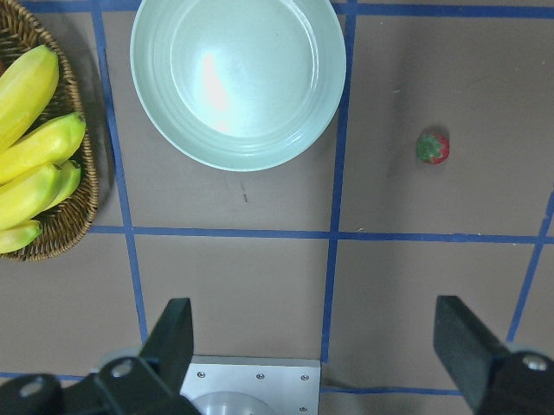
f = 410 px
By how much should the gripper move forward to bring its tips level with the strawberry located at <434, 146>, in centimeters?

25.3 cm.

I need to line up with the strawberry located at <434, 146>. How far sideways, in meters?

Right by 0.129 m.

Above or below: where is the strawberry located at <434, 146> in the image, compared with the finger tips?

Above.

